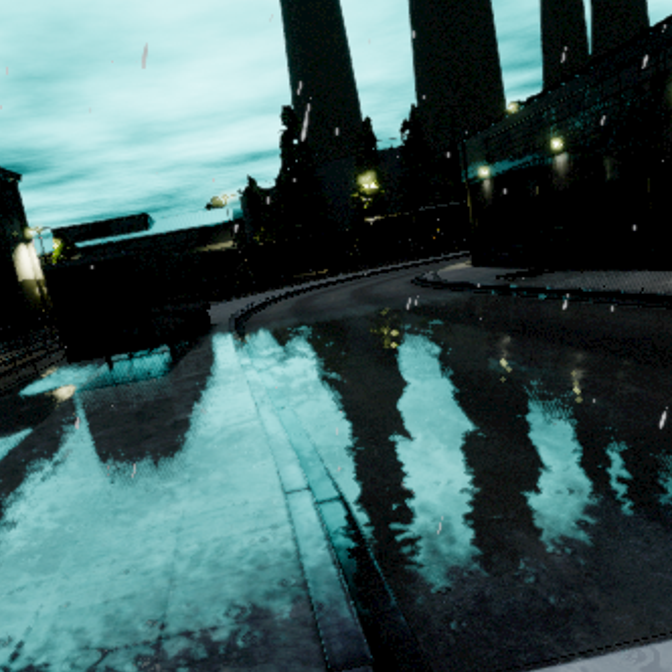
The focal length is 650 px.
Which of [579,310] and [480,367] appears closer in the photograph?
[480,367]

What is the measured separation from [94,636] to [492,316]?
18.2 meters

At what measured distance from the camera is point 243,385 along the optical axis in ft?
50.9

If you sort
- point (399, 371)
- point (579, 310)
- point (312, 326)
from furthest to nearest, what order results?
point (312, 326) > point (579, 310) > point (399, 371)

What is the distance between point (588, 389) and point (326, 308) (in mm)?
24360

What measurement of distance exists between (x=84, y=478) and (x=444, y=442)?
5649mm

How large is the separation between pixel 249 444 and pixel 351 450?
166 cm

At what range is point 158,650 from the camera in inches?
191

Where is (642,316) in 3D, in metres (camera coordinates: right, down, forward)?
(7.91, -0.39, 17.09)

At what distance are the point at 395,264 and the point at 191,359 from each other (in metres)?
49.2

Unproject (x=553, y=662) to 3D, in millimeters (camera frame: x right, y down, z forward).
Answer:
(1547, 2342, 4411)

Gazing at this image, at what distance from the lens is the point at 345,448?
10.2m

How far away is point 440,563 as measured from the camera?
6045mm

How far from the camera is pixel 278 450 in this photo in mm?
9647

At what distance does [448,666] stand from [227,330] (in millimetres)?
25774

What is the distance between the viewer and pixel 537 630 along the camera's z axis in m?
4.79

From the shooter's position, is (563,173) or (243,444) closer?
(243,444)

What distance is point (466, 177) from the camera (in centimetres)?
4253

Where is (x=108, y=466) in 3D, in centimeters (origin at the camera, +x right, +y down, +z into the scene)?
(-376, 219, 1041)

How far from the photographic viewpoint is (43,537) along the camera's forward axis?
303 inches

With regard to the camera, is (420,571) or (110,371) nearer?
(420,571)

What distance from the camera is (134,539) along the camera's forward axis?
23.5ft

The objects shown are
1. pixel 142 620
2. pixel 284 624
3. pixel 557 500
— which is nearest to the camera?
pixel 284 624
